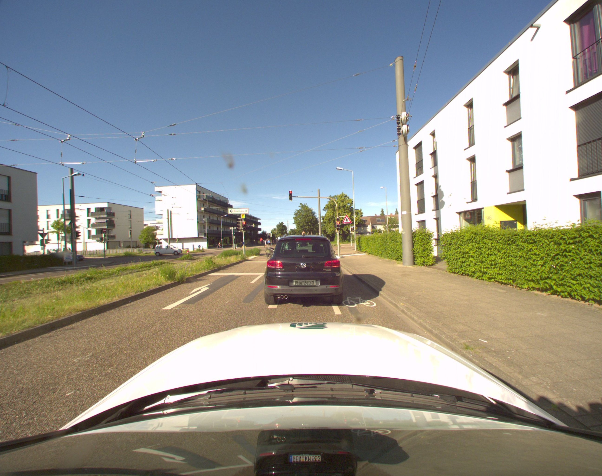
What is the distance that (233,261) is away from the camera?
14.8m

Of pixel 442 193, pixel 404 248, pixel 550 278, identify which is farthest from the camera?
pixel 442 193

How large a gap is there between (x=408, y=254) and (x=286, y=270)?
7.80 metres

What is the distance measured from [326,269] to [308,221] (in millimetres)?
61732

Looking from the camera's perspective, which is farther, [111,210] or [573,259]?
[111,210]

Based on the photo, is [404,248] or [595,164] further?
[404,248]

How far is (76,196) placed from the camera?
2419cm

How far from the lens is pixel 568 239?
14.7 feet

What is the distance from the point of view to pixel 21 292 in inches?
304

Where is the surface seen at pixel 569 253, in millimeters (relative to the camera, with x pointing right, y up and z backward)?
(5220, -333, -4447)

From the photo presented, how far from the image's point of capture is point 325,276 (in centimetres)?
486

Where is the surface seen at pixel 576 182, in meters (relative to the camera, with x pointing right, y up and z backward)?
(8.68, 1.72, -7.21)

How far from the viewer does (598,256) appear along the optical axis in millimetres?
4044

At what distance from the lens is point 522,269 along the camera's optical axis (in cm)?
557

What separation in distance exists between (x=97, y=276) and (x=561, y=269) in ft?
52.9

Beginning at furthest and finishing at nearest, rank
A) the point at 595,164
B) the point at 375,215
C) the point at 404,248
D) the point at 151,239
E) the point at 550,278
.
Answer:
the point at 375,215 → the point at 151,239 → the point at 404,248 → the point at 595,164 → the point at 550,278

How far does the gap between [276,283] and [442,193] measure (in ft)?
44.6

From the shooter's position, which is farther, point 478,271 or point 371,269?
point 371,269

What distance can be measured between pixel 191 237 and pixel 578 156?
62.0 meters

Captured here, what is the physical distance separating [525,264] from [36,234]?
35548 millimetres

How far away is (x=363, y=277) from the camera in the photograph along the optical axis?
26.8 feet

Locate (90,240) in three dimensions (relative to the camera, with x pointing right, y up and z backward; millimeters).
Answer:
(-56282, -1122, -59146)

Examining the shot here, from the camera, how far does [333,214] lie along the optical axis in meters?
48.4
